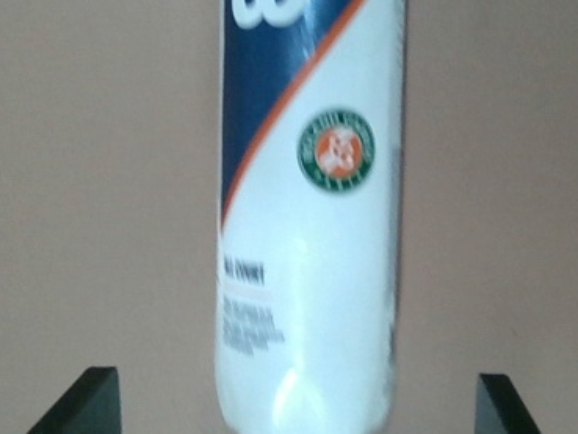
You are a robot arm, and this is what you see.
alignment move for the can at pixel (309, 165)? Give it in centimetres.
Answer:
right 0.0 centimetres, then up 6.2 centimetres
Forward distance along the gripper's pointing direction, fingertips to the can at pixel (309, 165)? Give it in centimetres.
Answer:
5.7 centimetres
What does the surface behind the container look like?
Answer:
A plain beige-brown surface
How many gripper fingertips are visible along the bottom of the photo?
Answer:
Two gripper fingertips are visible.
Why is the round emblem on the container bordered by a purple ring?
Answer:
The ring bordering the round emblem is green, not purple.
